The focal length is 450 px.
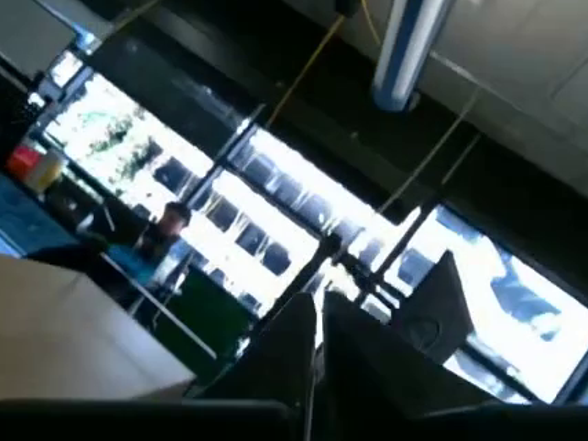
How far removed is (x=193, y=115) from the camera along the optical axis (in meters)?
3.623

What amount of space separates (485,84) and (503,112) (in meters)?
0.261

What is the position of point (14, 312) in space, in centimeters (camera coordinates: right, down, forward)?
(-21.0, 6.9, 32.2)

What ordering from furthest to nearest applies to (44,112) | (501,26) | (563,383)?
1. (563,383)
2. (501,26)
3. (44,112)

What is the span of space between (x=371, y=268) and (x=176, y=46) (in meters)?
2.426

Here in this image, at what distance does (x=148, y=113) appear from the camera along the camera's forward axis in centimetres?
362.2

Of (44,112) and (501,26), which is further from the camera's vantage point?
(501,26)

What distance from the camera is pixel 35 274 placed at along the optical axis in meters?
0.428

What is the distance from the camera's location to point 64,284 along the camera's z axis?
0.468 m

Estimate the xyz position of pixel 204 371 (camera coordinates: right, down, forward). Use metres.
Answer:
(-0.673, 1.130, 3.280)

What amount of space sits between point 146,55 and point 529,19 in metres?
2.809

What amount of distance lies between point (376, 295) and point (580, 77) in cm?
189.9

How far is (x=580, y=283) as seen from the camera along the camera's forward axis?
10.745ft

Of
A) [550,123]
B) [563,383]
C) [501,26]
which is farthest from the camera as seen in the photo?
[563,383]

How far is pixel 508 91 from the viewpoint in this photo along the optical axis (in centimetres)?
300.5

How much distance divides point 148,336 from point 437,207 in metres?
3.233

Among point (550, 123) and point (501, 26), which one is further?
point (550, 123)

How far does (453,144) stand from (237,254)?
6.208 ft

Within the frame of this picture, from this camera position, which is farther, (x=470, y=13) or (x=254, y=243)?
(x=254, y=243)

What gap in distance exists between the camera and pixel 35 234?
3.557 meters

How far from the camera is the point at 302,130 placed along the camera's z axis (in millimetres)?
3577

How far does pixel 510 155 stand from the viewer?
3466 millimetres

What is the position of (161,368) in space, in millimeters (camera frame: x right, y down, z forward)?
(-138, 155, 455)
